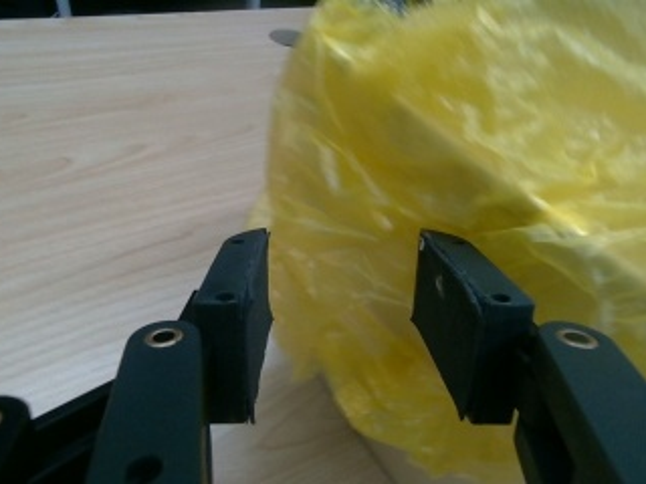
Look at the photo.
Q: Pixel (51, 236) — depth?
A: 0.235 meters
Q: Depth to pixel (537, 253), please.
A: 0.095 meters
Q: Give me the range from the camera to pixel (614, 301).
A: 0.090 meters
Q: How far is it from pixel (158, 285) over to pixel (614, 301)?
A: 0.200 meters
